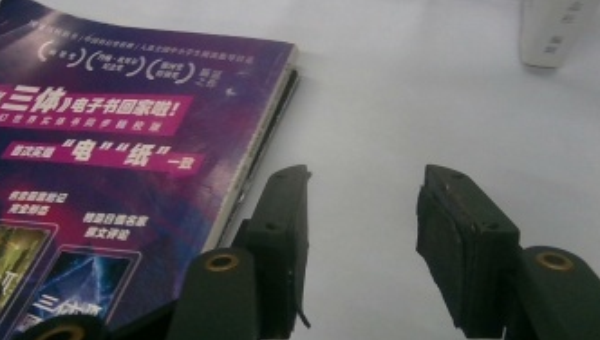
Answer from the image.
the depth at the spot at x=313, y=199 (centimetres)? -> About 18.3 cm.
Depth estimate for the spot at x=87, y=107, please. (Unit: centimetres) -> About 22.0 cm.
Compute the depth of the magazine located at x=102, y=143 in camera coordinates. (Unit: centimetres) -> About 20.7 cm.
What depth would a depth sensor at the camera report for the spot at x=595, y=219 (centimetres)? -> About 14.9 cm.
